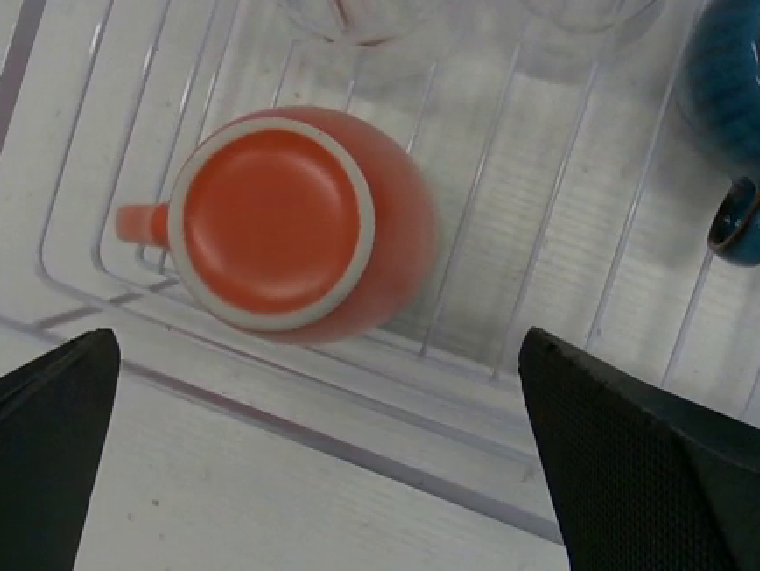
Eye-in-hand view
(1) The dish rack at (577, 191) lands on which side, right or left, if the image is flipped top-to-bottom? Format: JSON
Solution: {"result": "right"}
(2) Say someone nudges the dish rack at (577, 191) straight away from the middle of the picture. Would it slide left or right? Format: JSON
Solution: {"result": "right"}
